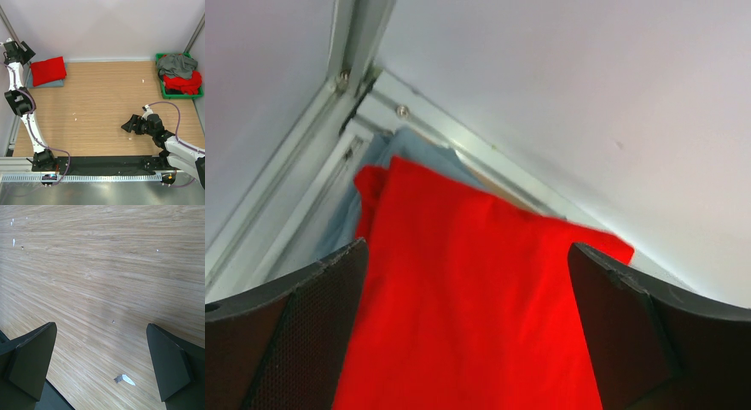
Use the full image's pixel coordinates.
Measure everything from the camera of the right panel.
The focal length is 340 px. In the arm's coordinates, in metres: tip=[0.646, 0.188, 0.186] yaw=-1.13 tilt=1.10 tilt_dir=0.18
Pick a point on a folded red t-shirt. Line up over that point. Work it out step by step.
Folded red t-shirt: pixel (469, 307)
Where the gripper would land: (404, 253)
Offset right in the picture ~ 0.055 m
Offset up in the picture ~ -0.043 m
Picture right, in the arm's axes = (cos(yaw), sin(yaw)) = (cos(-1.13), sin(-1.13)) = (0.427, -0.904)
Picture up, in the arm's axes = (-sin(yaw), cos(yaw)) = (0.904, 0.427)
Move = offset right * picture right + offset up * picture up = 0.055 * (0.427, -0.904) + (-0.043) * (0.904, 0.427) = (-0.015, -0.068) m
Target = tip + move = (0.646, 0.188) + (-0.015, -0.068) = (0.631, 0.120) m
Length of the move = sqrt((-0.015)**2 + (-0.068)**2) = 0.070 m
Already lined up (within 0.02 m)? 0.070 >= 0.02, so no
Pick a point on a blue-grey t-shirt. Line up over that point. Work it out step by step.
Blue-grey t-shirt: pixel (405, 145)
Where the gripper would land: (404, 253)
Offset right in the picture ~ 0.002 m
Offset up in the picture ~ 0.090 m
Picture right, in the arm's axes = (cos(yaw), sin(yaw)) = (cos(-1.13), sin(-1.13)) = (0.427, -0.904)
Picture up, in the arm's axes = (-sin(yaw), cos(yaw)) = (0.904, 0.427)
Move = offset right * picture right + offset up * picture up = 0.002 * (0.427, -0.904) + 0.090 * (0.904, 0.427) = (0.082, 0.037) m
Target = tip + move = (0.646, 0.188) + (0.082, 0.037) = (0.728, 0.225) m
Length of the move = sqrt(0.082**2 + 0.037**2) = 0.090 m
Already lined up (within 0.02 m)? 0.090 >= 0.02, so no
